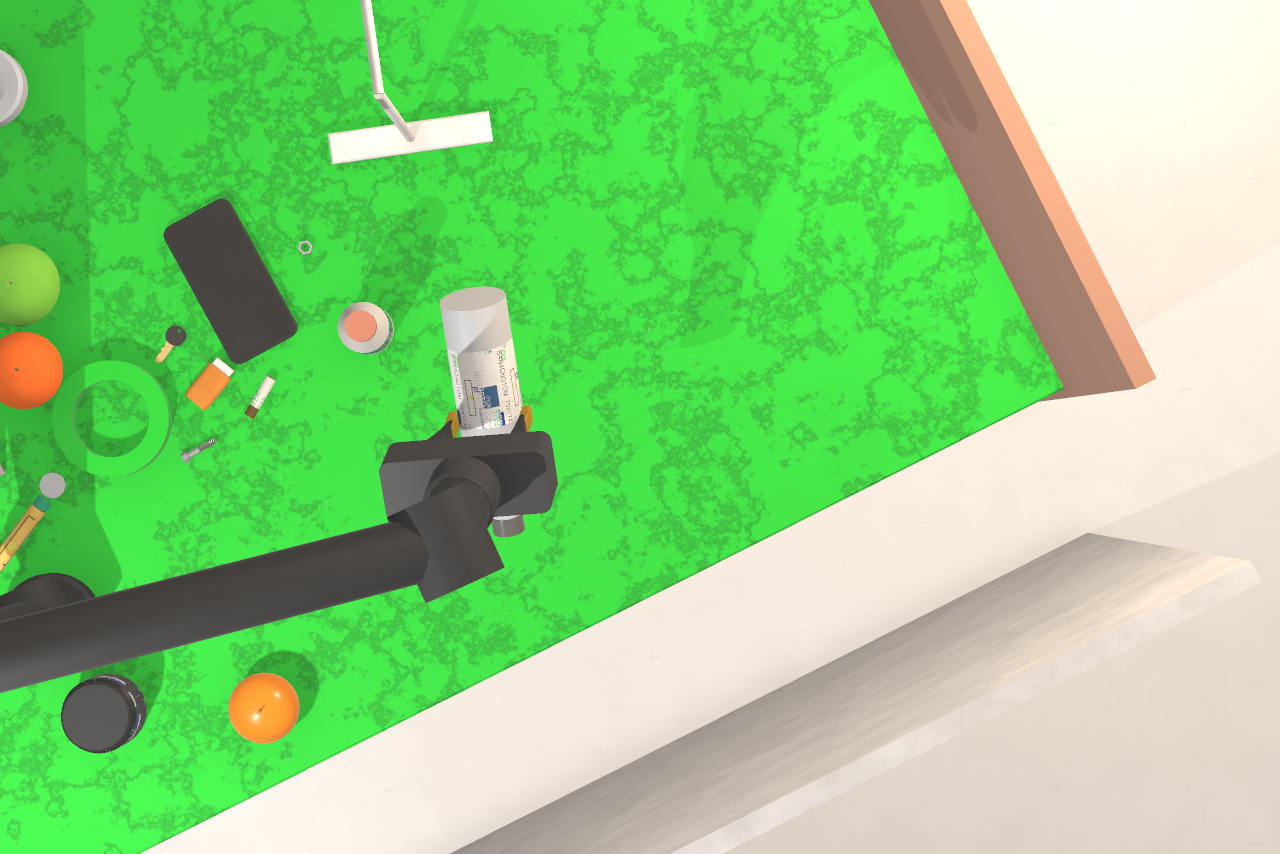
how far is it the bottle @ (483, 371) to the bolt @ (197, 450)
Measure in cm. Reply in plain English. The segment joining the bottle @ (483, 371) and the bolt @ (197, 450) has a length of 42 cm.
How far is the bolt @ (197, 450) from me, looking through this camera in cm? Reply in plain English. The bolt @ (197, 450) is at a depth of 340 cm.
Guess how far point (315, 181) is from the lens. Measure in cm. Reply in plain English. Relative to the camera, point (315, 181) sits at a depth of 341 cm.
Tell me how far into the scene point (75, 774) sits, measured from the camera. Measure in cm. Reply in plain English. The camera is separated from point (75, 774) by 341 cm.
What's the camera's distance to the bottle @ (483, 371) in cm? Reply in plain English. The bottle @ (483, 371) is at a depth of 312 cm.
What's the depth of the phone @ (230, 281) in this frame in cm? Reply in plain English. The phone @ (230, 281) is at a depth of 340 cm.
how far away is point (1235, 234) from point (1082, 494)
Measure in cm. Reply in plain English. Straight-line distance, point (1082, 494) to point (1235, 234): 35 cm.
